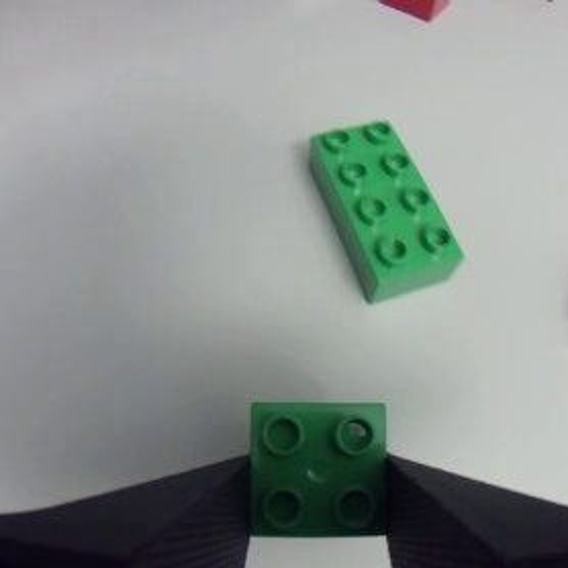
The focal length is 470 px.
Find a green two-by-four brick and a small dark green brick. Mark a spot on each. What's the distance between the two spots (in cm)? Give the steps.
Green two-by-four brick: pixel (387, 209), depth ≈ 14.3 cm
Small dark green brick: pixel (317, 462), depth ≈ 10.7 cm
Gap in the image plane ≈ 7.4 cm
Depth gap = 14.3 - 10.7 = 3.6 cm
Total distance = sqrt(gap in the image plane^2 + depth gap^2) = sqrt(7.4^2 + 3.6^2) = 8.2 cm
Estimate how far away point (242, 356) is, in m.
0.150
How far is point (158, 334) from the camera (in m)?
0.150
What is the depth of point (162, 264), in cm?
15.7
